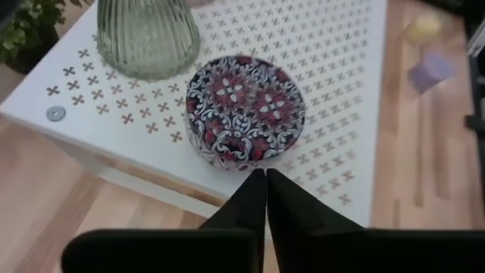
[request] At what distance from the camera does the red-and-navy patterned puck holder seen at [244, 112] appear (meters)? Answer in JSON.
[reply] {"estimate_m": 0.123}
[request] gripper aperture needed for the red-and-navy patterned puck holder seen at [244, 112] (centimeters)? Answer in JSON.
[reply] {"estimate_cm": 6.0}
